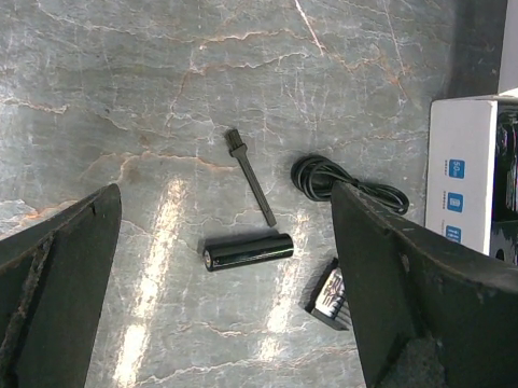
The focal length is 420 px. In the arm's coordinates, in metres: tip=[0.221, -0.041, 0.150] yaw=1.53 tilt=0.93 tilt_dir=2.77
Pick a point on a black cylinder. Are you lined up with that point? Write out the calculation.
Black cylinder: pixel (220, 255)
Going straight down, the gripper lands at: (141, 166)
Gap right in the image ≈ 0.052 m
Gap up in the image ≈ -0.064 m
Image right, in the arm's axes = (cos(yaw), sin(yaw)) = (cos(1.53), sin(1.53)) = (0.041, 0.999)
Image up, in the arm's axes = (-sin(yaw), cos(yaw)) = (-0.999, 0.041)
Move = gap right · image right + gap up · image up = 0.052 · (0.041, 0.999) + (-0.064) · (-0.999, 0.041) = (0.066, 0.049) m
New position = tip + move = (0.221, -0.041) + (0.066, 0.049) = (0.287, 0.008) m
Distance to move = √(0.066² + 0.049²) = 0.082 m
Lined up (within 0.02 m)? 0.082 ≥ 0.02, so no
